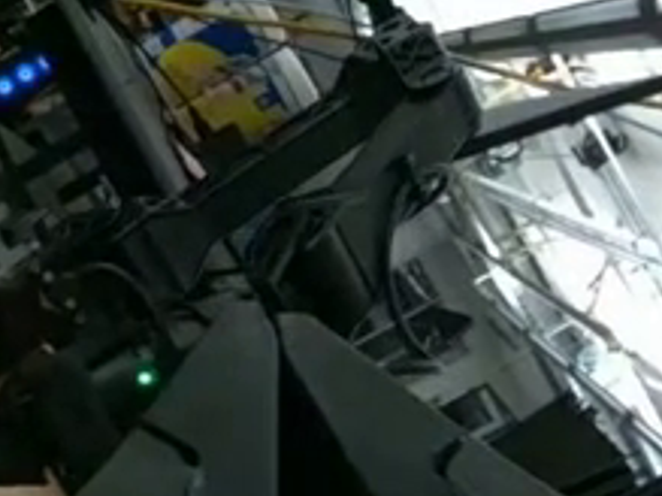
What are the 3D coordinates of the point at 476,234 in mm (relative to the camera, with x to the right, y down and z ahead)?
(649, -70, 4684)

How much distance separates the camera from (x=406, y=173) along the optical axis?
0.634 m

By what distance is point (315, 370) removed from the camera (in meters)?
0.090

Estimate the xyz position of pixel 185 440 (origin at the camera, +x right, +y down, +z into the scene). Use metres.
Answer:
(-0.011, 0.014, 0.074)

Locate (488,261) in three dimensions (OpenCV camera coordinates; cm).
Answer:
(69.9, 5.5, 466.6)

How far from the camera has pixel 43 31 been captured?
3.584 ft

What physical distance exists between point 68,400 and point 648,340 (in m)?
4.496

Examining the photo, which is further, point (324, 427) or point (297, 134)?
point (297, 134)

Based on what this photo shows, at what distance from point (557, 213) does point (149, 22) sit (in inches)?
136.18

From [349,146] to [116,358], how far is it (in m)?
0.290

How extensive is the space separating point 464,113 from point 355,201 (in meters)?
0.143

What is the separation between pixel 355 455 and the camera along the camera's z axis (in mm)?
75

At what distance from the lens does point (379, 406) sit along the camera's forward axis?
0.272ft

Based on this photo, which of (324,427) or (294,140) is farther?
(294,140)

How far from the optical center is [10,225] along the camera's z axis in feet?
2.611

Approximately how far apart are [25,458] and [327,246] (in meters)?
0.199

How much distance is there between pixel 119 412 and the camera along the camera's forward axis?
1.603 feet

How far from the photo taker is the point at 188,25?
4.858 feet

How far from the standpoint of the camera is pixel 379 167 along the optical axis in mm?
618

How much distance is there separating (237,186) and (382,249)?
0.507ft
